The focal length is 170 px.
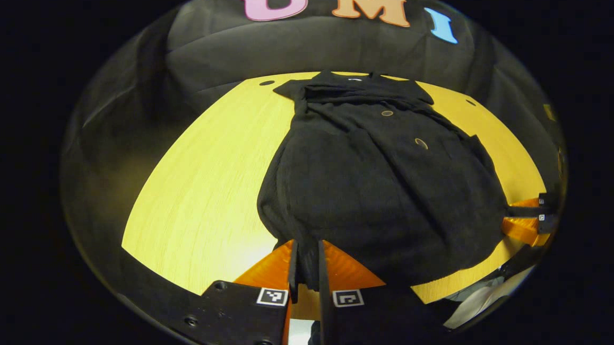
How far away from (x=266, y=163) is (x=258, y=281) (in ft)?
0.549

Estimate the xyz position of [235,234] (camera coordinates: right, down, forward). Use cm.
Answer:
(-7.4, 7.1, 15.0)

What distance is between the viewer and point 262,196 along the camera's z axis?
16.9 cm

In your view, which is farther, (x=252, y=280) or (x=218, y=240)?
(x=218, y=240)

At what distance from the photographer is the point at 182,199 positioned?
0.600ft

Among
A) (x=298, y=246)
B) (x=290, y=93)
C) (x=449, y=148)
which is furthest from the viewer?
(x=290, y=93)

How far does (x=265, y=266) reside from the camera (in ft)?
0.291

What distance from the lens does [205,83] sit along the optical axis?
0.581 m

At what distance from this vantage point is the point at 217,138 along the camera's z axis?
273mm

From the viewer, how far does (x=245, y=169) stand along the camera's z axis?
0.212 metres

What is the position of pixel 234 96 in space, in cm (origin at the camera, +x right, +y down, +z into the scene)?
(-22.1, -26.3, 43.2)

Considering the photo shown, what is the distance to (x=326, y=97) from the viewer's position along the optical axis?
0.306 meters

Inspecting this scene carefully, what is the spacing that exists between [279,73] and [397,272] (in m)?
0.772

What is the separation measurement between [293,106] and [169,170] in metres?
0.286

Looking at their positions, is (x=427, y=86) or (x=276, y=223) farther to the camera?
(x=427, y=86)

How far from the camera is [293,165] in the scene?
0.624 feet

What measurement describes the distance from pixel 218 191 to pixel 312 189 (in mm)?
118
